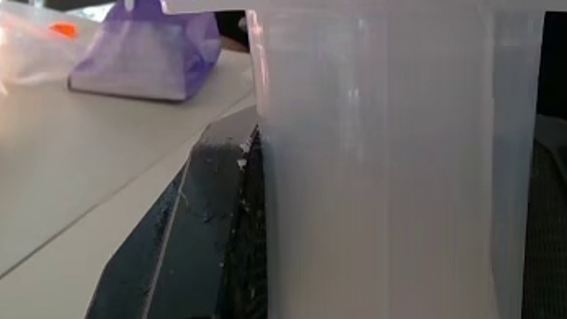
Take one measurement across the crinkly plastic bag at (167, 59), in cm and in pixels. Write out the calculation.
Physical span ≈ 9.7 cm
Endpoints: (105, 21), (203, 82)
Apparent span = √((203 - 105)² + (82 - 21)²) = 115 px
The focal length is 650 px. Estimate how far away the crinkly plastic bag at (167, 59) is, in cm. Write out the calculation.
Distance from the camera = focal length × physical span / apparent span = 650 × 9.7 / 115 = 54.8 cm
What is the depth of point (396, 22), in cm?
7.2
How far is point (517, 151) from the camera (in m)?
0.080
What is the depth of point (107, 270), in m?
0.067
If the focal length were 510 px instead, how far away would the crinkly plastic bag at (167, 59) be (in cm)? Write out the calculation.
Distance from the camera = focal length × physical span / apparent span = 510 × 9.7 / 115 = 43.0 cm
